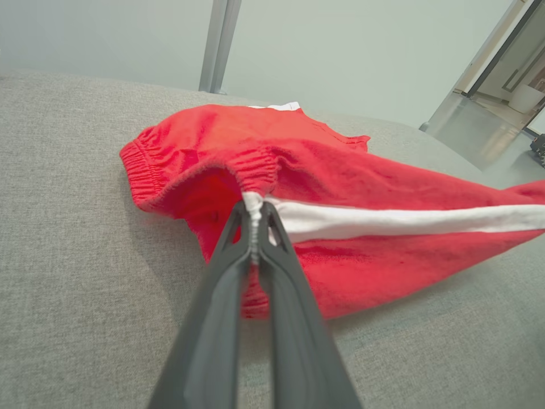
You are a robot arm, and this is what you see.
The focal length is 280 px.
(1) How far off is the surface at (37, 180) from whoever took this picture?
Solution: 170 millimetres
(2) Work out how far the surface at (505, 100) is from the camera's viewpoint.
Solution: 3956 millimetres
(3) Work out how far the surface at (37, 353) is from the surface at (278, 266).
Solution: 128 millimetres
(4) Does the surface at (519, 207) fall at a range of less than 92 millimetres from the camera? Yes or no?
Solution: no
